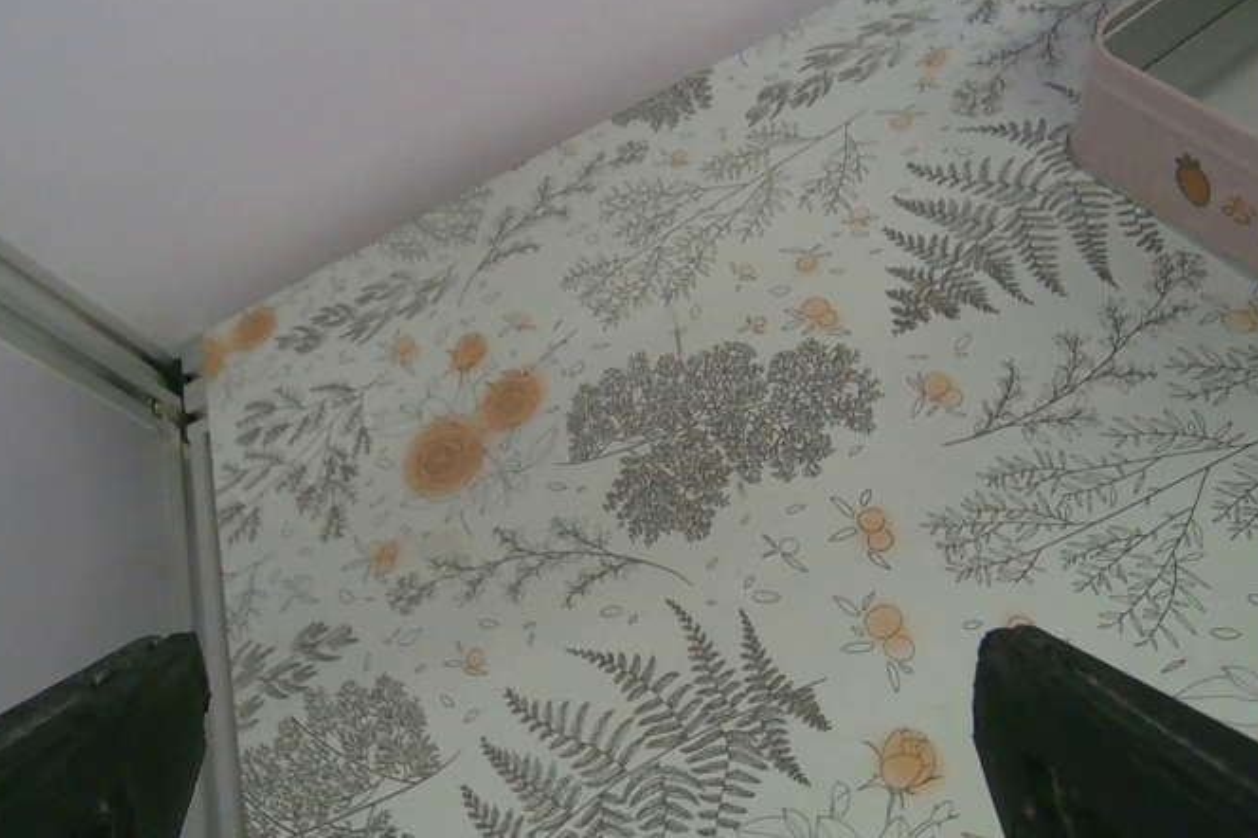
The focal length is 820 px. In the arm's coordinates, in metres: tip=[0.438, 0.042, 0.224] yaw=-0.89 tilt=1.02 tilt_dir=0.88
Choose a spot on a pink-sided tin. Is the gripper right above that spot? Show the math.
Pink-sided tin: at (1221, 126)
Going straight down, the gripper lands at: (789, 806)
Offset right in the image ≈ 0.177 m
Offset up in the image ≈ 0.193 m
Image right, in the arm's axes = (cos(yaw), sin(yaw)) = (cos(-0.89), sin(-0.89)) = (0.629, -0.777)
Image up, in the arm's axes = (-sin(yaw), cos(yaw)) = (0.777, 0.629)
Move = offset right × image right + offset up × image up = 0.177 × (0.629, -0.777) + 0.193 × (0.777, 0.629) = (0.261, -0.016) m
Goal = tip + move = (0.438, 0.042) + (0.261, -0.016) = (0.699, 0.026) m
Length of the move = √(0.261² + (-0.016)²) = 0.261 m
Lined up (within 0.02 m)? 0.261 ≥ 0.02, so no
